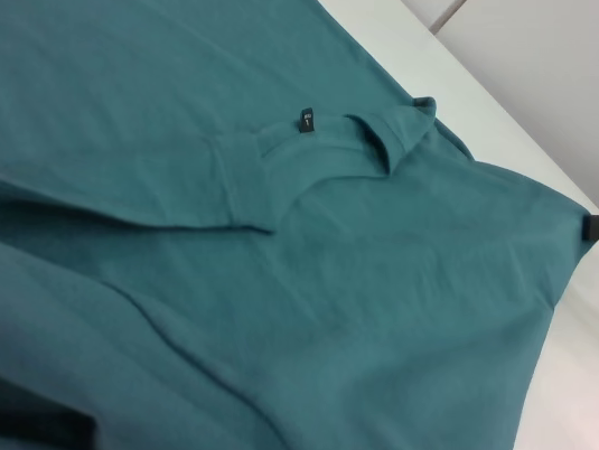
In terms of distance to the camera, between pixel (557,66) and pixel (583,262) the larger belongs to pixel (557,66).
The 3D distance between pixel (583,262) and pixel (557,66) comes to 0.272 m.
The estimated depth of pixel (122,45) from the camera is 0.395 m.
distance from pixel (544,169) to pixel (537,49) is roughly 0.157 m
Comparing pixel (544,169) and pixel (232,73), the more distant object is pixel (544,169).
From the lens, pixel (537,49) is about 0.803 m away.
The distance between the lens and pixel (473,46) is 0.834 m.
